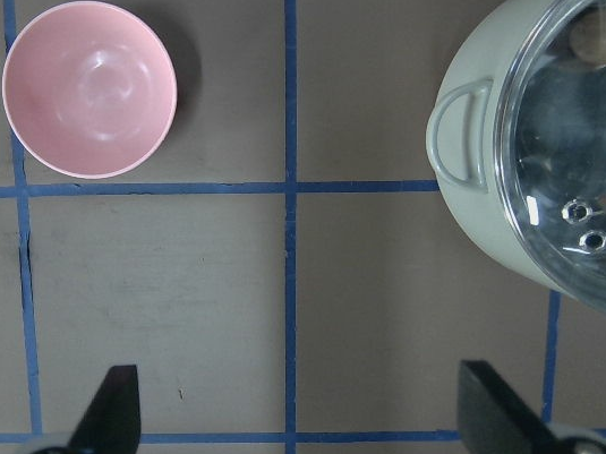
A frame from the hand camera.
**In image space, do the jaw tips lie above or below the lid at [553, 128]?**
below

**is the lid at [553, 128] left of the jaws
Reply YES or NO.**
NO

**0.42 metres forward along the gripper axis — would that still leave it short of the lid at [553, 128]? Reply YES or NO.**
NO

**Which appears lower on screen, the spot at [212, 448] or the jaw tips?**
the spot at [212, 448]

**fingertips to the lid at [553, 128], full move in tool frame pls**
0.226 metres right, 0.077 metres up, 0.265 metres forward

